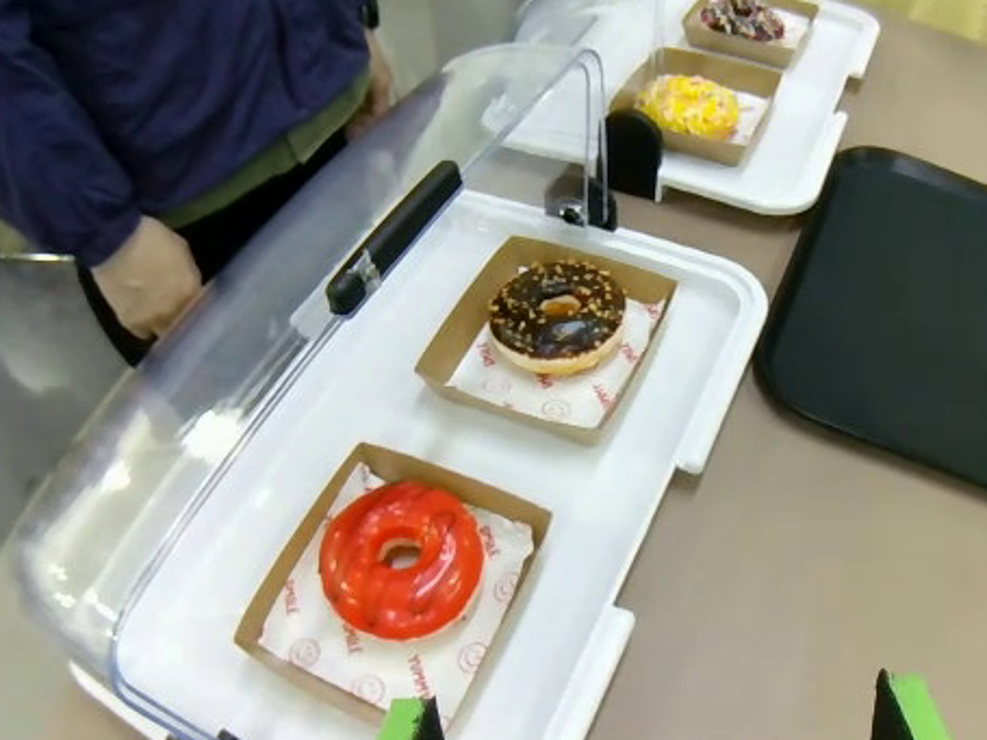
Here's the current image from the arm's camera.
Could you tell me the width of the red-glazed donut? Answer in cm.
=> 9.0 cm
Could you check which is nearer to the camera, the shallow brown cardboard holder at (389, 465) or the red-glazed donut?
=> the red-glazed donut
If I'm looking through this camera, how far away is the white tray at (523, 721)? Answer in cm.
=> 39.6 cm
